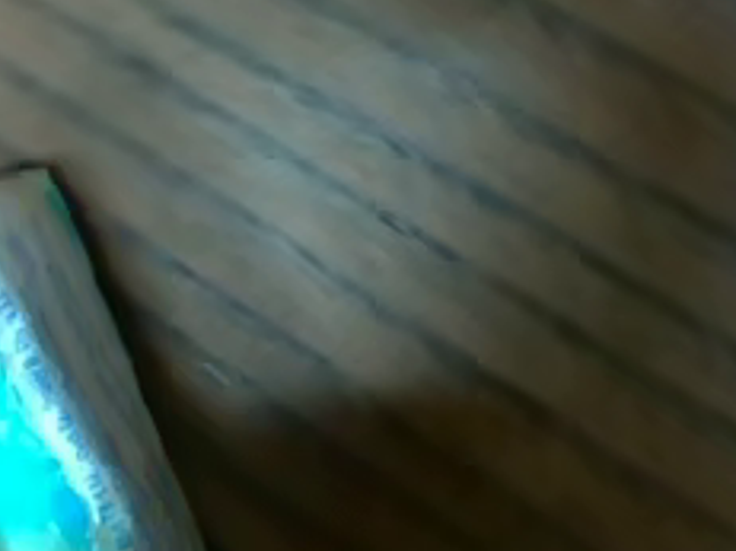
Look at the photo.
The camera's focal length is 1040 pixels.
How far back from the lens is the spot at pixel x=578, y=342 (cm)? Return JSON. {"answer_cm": 9.6}
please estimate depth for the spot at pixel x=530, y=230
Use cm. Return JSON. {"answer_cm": 9.5}
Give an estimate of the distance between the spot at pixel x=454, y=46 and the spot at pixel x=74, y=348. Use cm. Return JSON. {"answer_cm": 4.2}
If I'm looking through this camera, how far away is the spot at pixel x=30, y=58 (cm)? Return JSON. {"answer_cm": 9.8}
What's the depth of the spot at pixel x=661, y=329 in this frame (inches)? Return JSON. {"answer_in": 3.7}
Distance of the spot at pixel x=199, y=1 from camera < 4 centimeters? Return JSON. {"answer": false}
